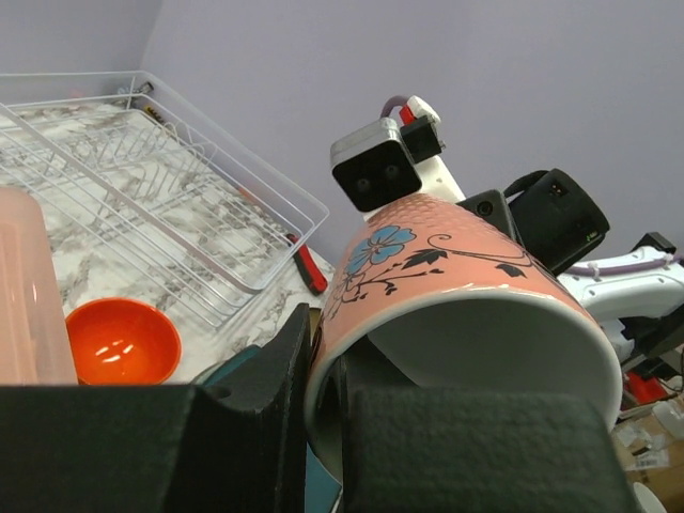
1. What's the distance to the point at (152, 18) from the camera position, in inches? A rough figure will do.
About 30 in from the camera.
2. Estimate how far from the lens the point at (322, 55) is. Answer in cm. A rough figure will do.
Around 72 cm.
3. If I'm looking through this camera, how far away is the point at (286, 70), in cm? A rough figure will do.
It's about 75 cm away.
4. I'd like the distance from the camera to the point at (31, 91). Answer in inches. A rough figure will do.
26 in or so.
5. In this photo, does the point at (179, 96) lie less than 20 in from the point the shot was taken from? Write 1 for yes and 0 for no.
0
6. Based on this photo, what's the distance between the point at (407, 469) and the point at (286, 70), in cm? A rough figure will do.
roughly 81 cm
